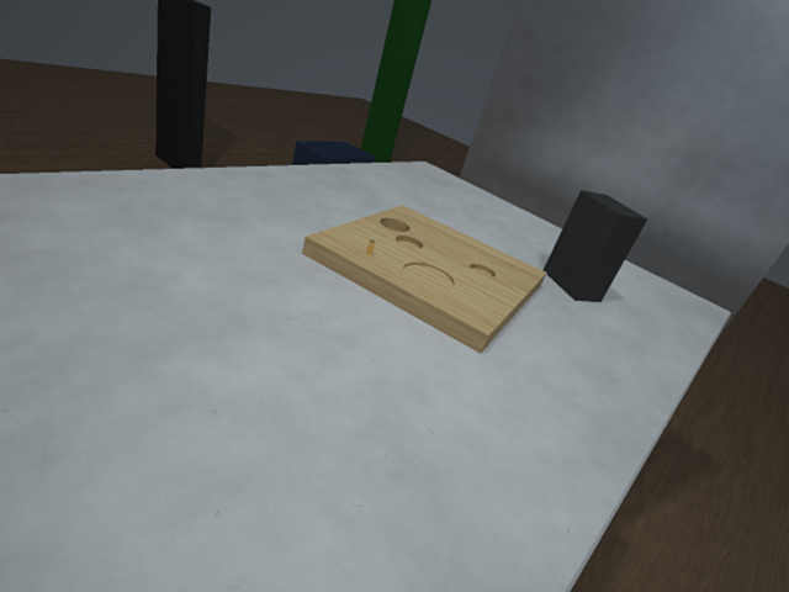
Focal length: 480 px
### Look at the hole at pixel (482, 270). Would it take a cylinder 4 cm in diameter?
no

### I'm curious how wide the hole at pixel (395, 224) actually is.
3 cm

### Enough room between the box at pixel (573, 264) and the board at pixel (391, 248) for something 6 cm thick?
no

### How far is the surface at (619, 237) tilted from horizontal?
90°

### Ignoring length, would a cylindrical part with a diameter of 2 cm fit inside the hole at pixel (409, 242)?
yes

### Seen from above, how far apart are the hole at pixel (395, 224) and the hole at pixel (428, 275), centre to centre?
11 cm

